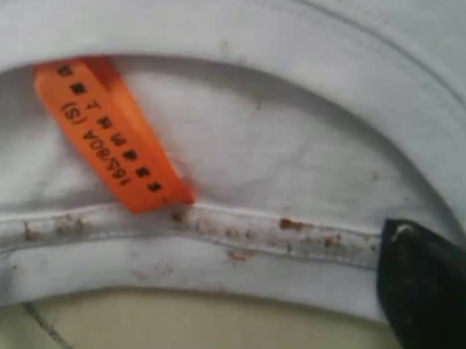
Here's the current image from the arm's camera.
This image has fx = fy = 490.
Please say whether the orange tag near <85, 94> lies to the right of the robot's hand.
No

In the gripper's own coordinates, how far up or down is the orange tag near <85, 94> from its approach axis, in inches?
You'd move 1.6 in up.

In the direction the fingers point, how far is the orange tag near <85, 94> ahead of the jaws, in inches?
Close to 0.2 in.

